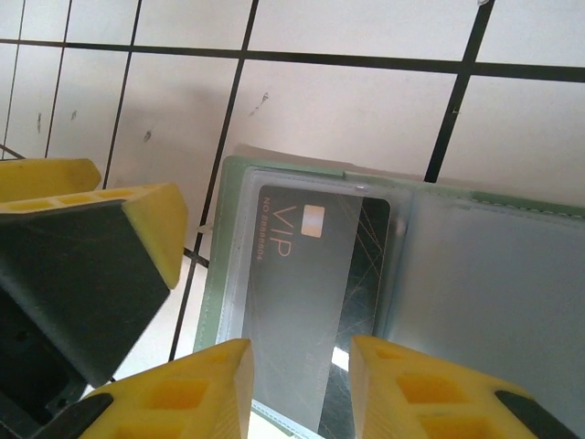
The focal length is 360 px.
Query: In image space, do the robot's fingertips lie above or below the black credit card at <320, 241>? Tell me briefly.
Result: The robot's fingertips appear below the black credit card at <320, 241> in the frame.
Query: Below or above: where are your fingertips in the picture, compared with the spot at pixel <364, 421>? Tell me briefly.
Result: The fingertips appear above the spot at pixel <364, 421> in the picture.
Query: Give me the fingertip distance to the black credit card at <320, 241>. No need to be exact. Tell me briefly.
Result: About 2 inches straight-line.
